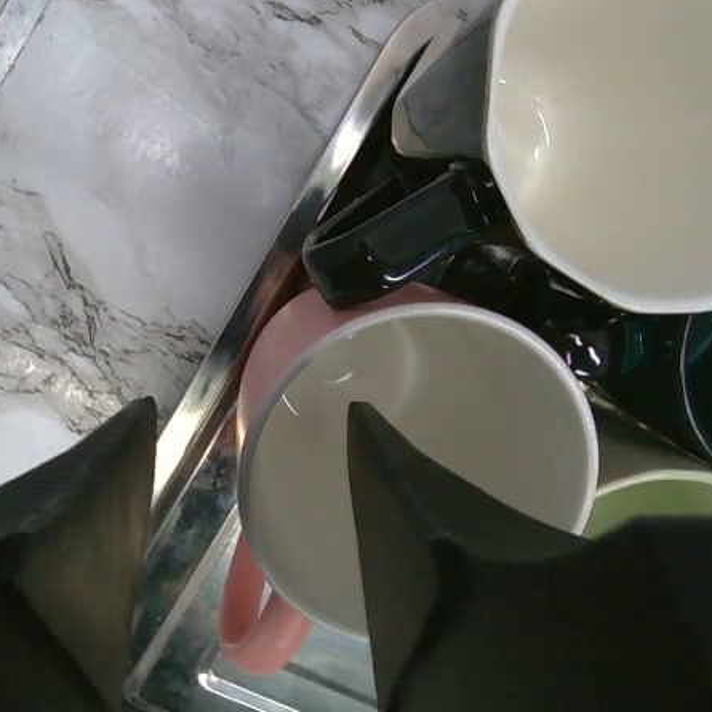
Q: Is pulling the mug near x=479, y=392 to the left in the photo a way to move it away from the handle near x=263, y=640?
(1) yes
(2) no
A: (2) no
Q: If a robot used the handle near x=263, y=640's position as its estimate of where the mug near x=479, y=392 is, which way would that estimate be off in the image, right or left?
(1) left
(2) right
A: (1) left
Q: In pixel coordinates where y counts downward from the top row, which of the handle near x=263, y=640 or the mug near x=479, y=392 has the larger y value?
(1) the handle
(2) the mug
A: (1) the handle
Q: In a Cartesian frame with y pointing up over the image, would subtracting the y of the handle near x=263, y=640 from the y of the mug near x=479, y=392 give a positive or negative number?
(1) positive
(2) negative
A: (1) positive
